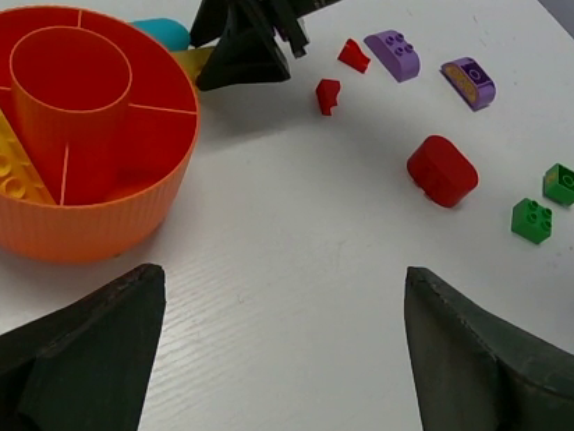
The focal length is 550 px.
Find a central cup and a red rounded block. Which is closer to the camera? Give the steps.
Central cup: at (71, 77), depth: about 32.3 cm
Red rounded block: at (440, 168), depth: about 49.1 cm
Comparison: 32.3 < 49.1
Closer to the camera: central cup
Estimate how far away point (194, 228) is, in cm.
40.8
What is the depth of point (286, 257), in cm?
42.4
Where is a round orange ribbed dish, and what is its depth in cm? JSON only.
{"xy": [152, 147], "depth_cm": 35.0}
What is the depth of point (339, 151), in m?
0.500
